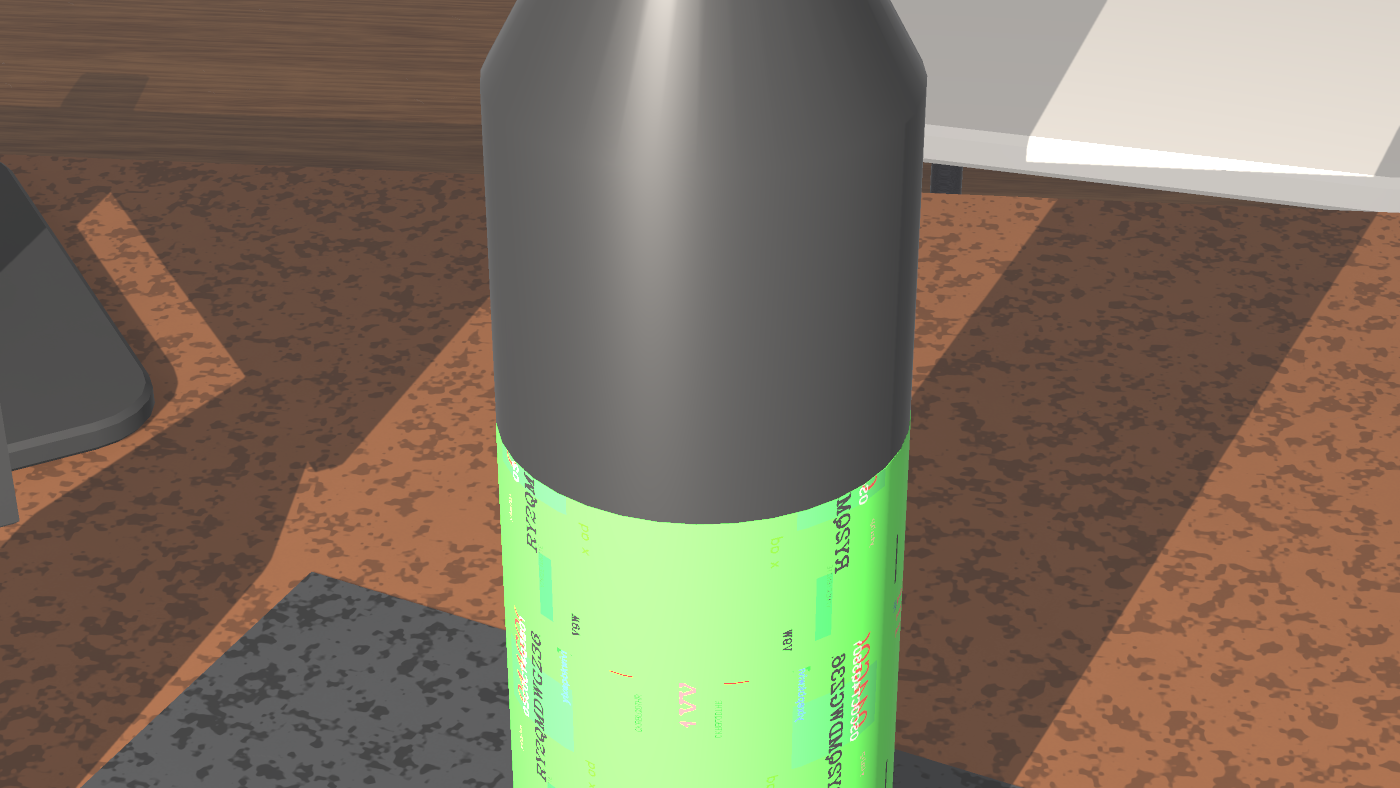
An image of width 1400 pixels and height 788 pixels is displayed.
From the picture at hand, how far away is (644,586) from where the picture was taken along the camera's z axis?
1.714 feet

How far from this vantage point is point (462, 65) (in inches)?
119.68

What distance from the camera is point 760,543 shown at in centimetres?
51.7

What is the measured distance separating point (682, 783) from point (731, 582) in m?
0.053

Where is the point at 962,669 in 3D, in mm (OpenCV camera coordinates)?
(74, 77, 727)

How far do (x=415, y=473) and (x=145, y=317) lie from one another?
143mm

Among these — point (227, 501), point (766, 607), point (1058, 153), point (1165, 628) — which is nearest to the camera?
point (766, 607)

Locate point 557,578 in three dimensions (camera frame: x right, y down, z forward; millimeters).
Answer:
(-29, 38, 534)

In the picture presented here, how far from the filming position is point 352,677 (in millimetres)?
723

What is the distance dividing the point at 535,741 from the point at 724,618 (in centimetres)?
6.6

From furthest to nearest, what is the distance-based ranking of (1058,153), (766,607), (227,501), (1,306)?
1. (1058,153)
2. (1,306)
3. (227,501)
4. (766,607)

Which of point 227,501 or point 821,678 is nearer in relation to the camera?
point 821,678

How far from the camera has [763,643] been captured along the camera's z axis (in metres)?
0.530

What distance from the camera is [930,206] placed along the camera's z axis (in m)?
0.968

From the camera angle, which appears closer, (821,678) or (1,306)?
(821,678)

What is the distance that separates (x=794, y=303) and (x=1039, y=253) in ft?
1.508

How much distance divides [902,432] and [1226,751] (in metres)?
0.209

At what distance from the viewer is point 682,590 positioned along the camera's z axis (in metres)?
0.521

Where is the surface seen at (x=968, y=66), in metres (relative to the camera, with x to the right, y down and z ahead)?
(0.199, -0.243, 1.923)

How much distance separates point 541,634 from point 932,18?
1508mm

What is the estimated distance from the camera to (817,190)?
48.0 centimetres

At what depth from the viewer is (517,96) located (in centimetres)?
48.9

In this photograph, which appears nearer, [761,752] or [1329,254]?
[761,752]
